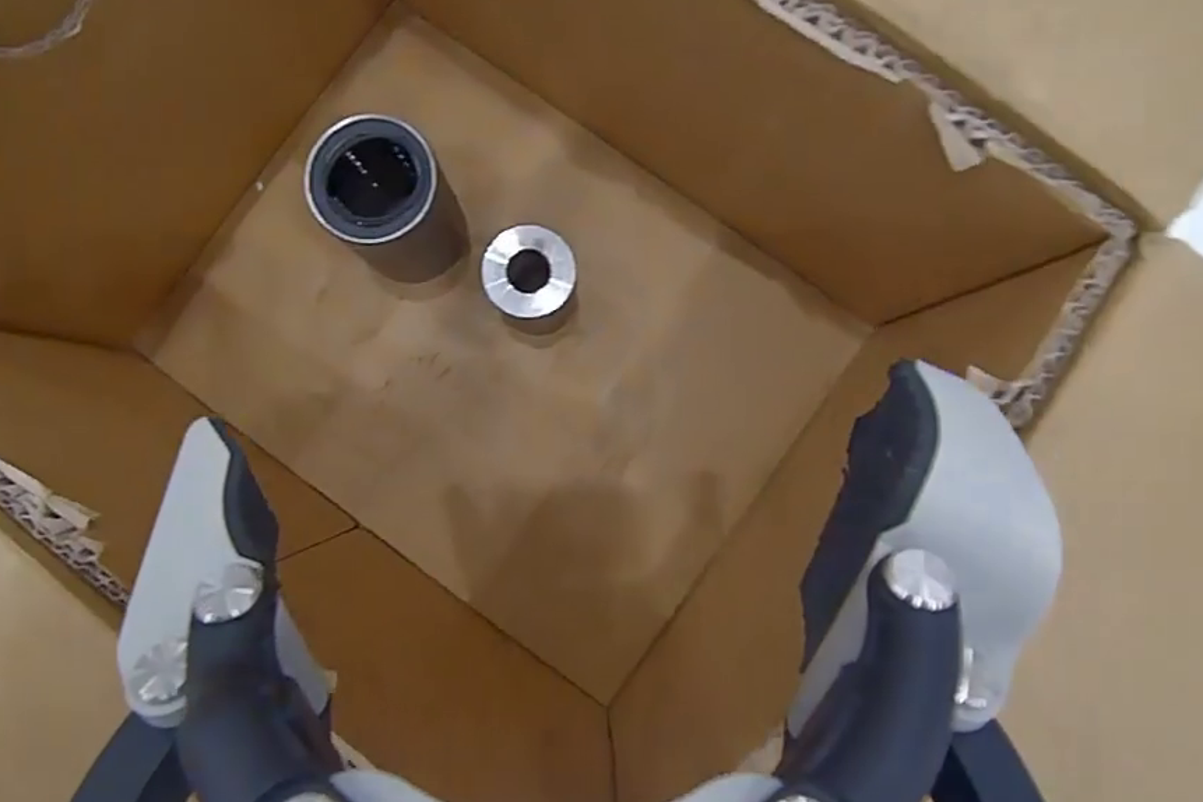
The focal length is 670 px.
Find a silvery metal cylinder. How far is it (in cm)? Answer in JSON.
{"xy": [375, 185], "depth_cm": 27.3}
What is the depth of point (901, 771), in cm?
6.6
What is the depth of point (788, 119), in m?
0.213
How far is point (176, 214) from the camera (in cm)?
29.0
